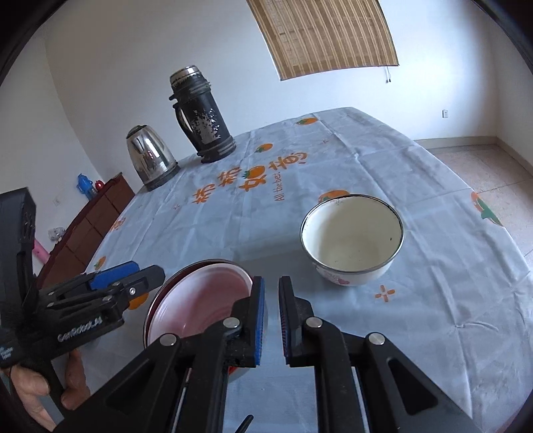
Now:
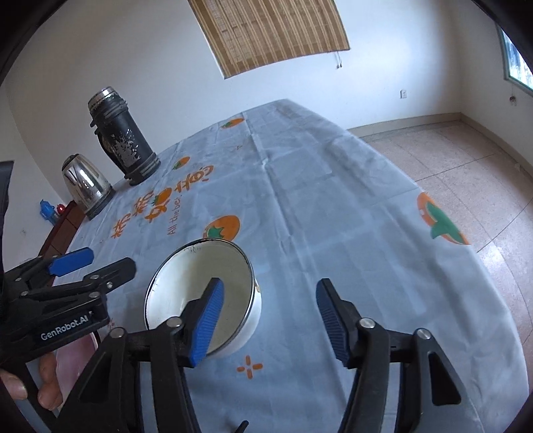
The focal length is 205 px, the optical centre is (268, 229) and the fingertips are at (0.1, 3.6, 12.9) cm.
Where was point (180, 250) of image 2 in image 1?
[326, 202]
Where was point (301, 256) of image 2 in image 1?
[406, 220]
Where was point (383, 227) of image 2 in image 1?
[453, 209]
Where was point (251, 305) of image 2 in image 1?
[401, 242]
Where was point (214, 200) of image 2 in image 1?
[319, 178]
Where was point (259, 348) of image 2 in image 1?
[389, 279]
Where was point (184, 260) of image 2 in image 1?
[328, 211]
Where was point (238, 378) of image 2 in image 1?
[376, 303]
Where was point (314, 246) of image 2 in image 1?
[413, 215]
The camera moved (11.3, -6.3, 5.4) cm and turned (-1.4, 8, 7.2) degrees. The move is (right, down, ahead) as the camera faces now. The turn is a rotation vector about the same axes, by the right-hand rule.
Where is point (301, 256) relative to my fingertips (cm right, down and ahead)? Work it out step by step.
In image 1: (406, 220)
Lens distortion: too large to triangulate
Depth by eye ≈ 19.3 cm
Right of the camera = (x - centre x) × depth / focal length = (301 - 268) × 19.3 / 205 = 3.1 cm
Down from the camera = (y - centre y) × depth / focal length = (256 - 229) × 19.3 / 205 = 2.5 cm
From the fingertips = (right, down, depth) - fingertips = (3.1, 2.5, 19.3) - (0.1, 3.6, 12.9) = (3.0, -1.1, 6.4) cm
Between the fingers? no
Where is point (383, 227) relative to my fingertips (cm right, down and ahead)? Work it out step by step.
In image 1: (453, 209)
Lens distortion: too large to triangulate
Depth by eye ≈ 18.2 cm
Right of the camera ≈ 11.4 cm
Down from the camera ≈ -0.1 cm
From the fingertips = (right, down, depth) - fingertips = (11.4, -0.1, 18.2) - (0.1, 3.6, 12.9) = (11.3, -3.7, 5.3) cm
Between the fingers? no
